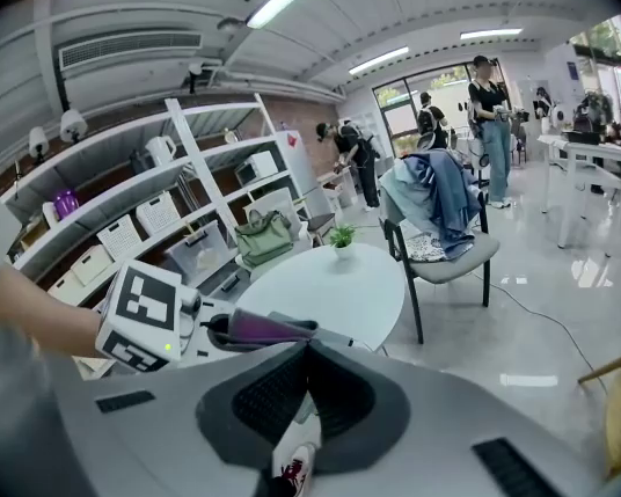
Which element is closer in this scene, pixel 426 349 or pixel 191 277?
pixel 426 349

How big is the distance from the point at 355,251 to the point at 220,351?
0.42 meters

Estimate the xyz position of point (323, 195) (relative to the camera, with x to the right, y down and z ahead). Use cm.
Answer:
(20.2, -81.5, 260.6)

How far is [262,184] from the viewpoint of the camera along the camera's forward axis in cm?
167.2

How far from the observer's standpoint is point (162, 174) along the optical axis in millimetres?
1012

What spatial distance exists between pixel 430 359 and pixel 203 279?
1528mm

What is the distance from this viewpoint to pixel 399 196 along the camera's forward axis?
2.760 ft

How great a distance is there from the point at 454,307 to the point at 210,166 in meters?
2.38

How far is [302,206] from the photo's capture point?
6.947ft

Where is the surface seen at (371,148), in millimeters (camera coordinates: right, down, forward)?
(929, -1538, 2412)

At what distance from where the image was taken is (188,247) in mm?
1080

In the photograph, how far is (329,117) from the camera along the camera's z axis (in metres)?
3.92

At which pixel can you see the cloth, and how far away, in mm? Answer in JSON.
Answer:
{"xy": [269, 327], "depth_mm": 191}

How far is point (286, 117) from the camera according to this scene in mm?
2781

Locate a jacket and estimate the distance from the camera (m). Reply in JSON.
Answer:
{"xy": [440, 217], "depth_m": 0.717}

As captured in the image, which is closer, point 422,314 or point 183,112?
point 422,314

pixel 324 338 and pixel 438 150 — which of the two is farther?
pixel 438 150

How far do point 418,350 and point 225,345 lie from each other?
3.102ft

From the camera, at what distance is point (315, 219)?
1.95 metres
